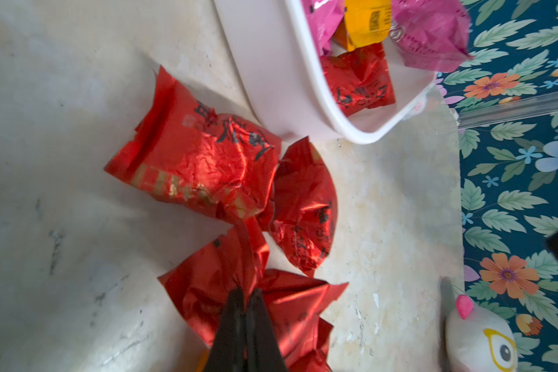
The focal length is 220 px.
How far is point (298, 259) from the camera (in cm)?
15.7
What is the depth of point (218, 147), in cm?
11.1
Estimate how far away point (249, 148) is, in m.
0.117
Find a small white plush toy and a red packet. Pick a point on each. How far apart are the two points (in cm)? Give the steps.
Small white plush toy: at (481, 344), depth: about 34.0 cm
Red packet: at (199, 157), depth: about 10.6 cm
Difference in the image plane: about 45.6 cm
Depth difference = 34.0 - 10.6 = 23.4 cm
Total distance = sqrt(difference in the image plane^2 + depth difference^2) = sqrt(45.6^2 + 23.4^2) = 51.3 cm
